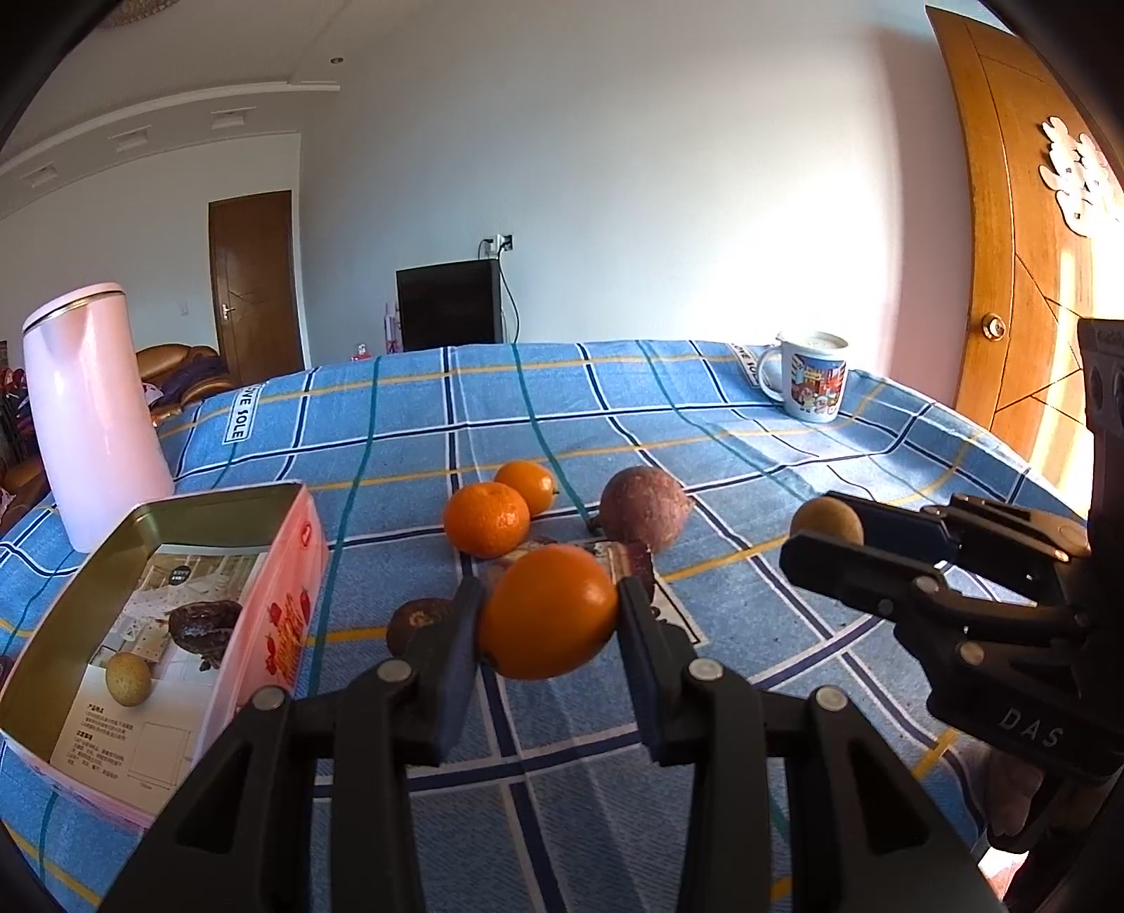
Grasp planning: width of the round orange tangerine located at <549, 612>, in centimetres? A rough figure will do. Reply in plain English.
The width of the round orange tangerine located at <549, 612> is 4 centimetres.

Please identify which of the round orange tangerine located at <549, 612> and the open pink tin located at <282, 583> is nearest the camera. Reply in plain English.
Out of the round orange tangerine located at <549, 612> and the open pink tin located at <282, 583>, closest to the camera is the round orange tangerine.

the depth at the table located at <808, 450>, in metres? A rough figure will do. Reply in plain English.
The table located at <808, 450> sits 0.36 metres from the camera.

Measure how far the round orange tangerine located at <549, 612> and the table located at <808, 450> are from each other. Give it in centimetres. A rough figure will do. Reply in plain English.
Measured in 3D, the distance from the round orange tangerine located at <549, 612> to the table located at <808, 450> is 37 centimetres.

